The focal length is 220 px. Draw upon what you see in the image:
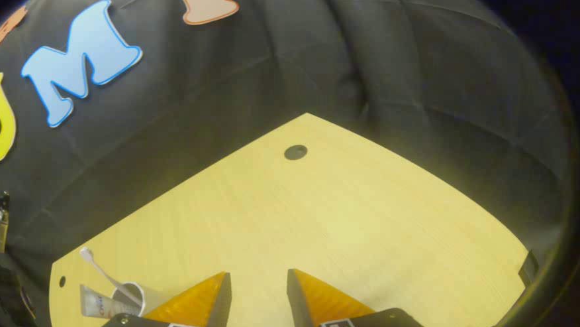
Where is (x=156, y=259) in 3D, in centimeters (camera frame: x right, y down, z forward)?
(-28.1, 22.7, 36.0)

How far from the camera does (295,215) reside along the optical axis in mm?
375

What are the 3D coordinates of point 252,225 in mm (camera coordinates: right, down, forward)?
(-67, 127, 383)

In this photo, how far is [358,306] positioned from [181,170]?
62.0 cm

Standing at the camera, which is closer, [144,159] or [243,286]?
[243,286]

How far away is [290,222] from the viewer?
365 millimetres

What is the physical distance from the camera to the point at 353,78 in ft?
2.228

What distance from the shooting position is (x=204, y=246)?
0.366 meters

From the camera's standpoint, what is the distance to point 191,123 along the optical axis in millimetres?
540

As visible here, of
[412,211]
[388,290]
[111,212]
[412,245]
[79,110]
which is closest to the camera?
[388,290]

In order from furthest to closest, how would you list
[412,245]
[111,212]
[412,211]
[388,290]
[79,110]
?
[111,212]
[79,110]
[412,211]
[412,245]
[388,290]

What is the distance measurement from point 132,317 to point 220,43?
623mm

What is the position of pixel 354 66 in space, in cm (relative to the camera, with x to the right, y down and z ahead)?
(22.4, -36.2, 63.4)

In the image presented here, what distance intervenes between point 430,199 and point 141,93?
0.664 m

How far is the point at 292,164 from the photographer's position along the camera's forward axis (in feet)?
1.649

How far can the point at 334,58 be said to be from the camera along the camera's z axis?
62.9 cm

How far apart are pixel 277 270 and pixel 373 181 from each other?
9.73 inches

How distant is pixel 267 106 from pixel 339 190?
386mm

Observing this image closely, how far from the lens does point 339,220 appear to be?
34.1 centimetres

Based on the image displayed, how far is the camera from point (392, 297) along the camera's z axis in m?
0.210

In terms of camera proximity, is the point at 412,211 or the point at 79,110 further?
the point at 79,110

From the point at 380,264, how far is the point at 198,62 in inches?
24.01

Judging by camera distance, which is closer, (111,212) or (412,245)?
(412,245)
